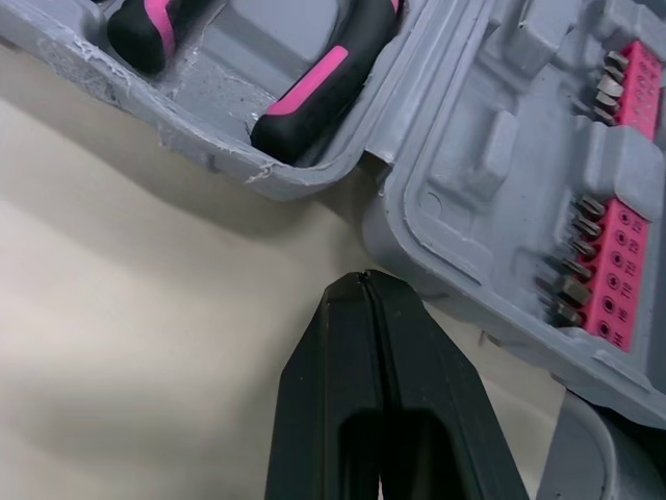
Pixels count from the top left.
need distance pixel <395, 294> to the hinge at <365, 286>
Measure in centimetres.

~0.8 centimetres

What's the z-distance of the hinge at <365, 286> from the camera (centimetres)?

~8.4 centimetres

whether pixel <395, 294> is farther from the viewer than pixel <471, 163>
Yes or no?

no

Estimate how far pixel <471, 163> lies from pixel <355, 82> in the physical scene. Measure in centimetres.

~3.8 centimetres

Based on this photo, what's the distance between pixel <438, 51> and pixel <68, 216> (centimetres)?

~9.2 centimetres

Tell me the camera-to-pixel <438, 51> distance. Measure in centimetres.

~9.9 centimetres

